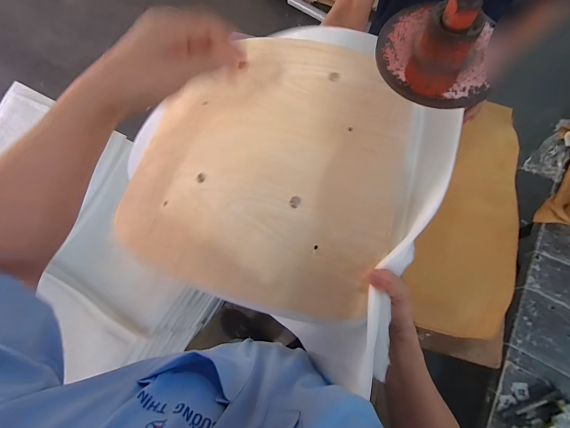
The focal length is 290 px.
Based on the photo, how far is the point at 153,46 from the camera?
288 mm

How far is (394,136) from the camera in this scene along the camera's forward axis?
0.434 metres

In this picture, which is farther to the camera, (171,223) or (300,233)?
(171,223)

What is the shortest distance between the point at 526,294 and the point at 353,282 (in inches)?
32.21

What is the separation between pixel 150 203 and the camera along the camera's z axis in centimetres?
52.6

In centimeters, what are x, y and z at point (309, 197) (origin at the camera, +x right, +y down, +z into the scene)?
(3.8, -2.6, 44.4)

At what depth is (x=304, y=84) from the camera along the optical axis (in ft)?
1.583

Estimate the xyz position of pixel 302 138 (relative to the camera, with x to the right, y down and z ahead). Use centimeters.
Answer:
(2.9, -12.2, 46.8)

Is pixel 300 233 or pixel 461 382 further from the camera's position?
pixel 461 382

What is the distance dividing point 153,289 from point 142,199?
0.664 m

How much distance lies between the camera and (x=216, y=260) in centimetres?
45.5

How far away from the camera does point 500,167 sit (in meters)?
0.657

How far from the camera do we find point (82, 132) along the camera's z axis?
1.014 ft

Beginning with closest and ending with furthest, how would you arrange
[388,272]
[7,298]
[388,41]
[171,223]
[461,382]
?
[7,298]
[388,41]
[388,272]
[171,223]
[461,382]

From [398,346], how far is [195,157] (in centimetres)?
44.1

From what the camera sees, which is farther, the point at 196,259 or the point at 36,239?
the point at 196,259

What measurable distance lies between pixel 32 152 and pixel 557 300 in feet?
4.195

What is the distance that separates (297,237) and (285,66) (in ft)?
0.961

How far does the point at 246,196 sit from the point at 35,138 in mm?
254

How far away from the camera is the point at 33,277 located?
350 mm

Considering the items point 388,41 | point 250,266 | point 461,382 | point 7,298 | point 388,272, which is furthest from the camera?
point 461,382

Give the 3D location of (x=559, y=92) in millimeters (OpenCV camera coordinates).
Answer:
(1968, -873, 1939)

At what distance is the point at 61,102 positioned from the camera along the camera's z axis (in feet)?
0.958
